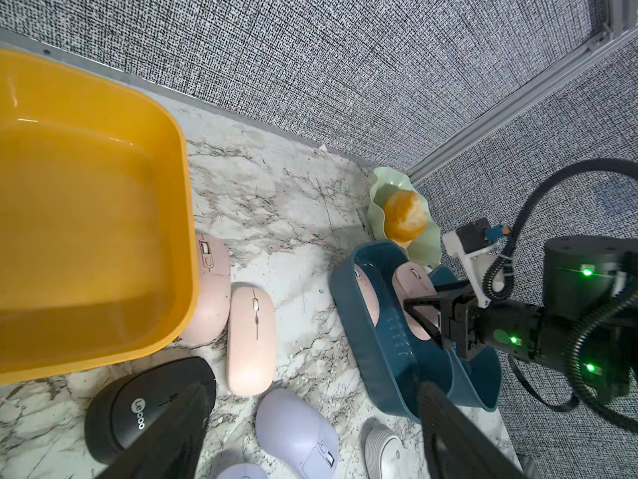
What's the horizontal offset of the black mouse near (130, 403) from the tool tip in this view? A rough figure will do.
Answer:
Left by 13 cm.
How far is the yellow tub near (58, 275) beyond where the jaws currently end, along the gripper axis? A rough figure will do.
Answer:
13 cm.
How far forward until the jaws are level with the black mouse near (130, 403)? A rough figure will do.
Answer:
7 cm.
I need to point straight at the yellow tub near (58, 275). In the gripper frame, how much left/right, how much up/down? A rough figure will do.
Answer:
Left by 21 cm and down by 4 cm.
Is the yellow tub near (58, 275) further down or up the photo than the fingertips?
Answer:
Up.
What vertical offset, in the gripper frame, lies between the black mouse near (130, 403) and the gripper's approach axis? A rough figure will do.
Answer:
Down by 10 cm.
